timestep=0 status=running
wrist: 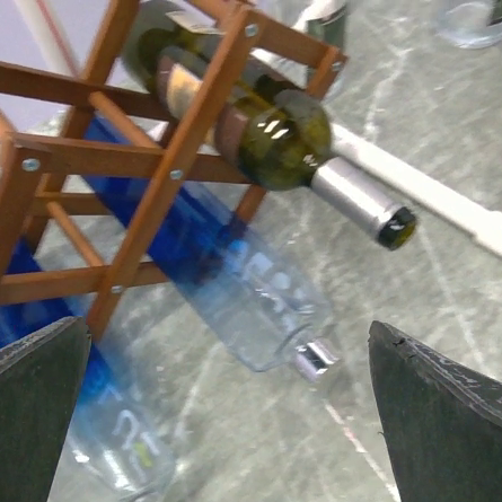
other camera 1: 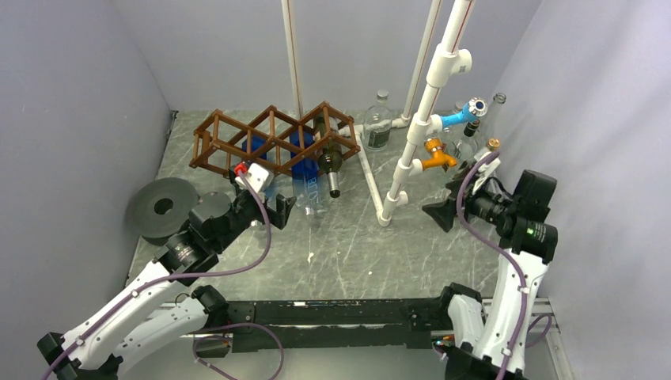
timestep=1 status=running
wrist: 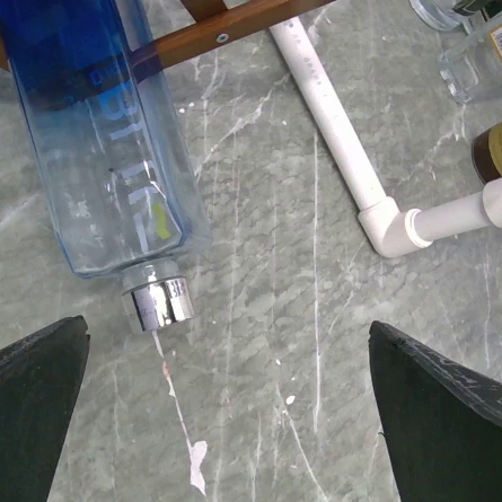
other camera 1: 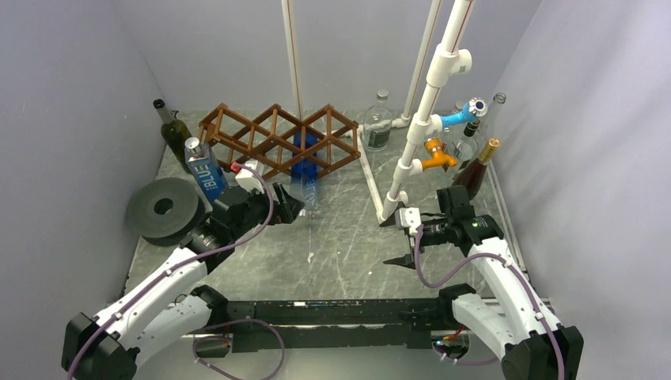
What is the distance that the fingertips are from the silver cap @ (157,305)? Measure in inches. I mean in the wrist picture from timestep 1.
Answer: About 3.5 inches.
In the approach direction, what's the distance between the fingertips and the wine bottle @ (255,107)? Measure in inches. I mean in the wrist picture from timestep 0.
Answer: About 8.5 inches.
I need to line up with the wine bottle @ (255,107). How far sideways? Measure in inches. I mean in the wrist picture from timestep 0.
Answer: Right: 0.4 inches.
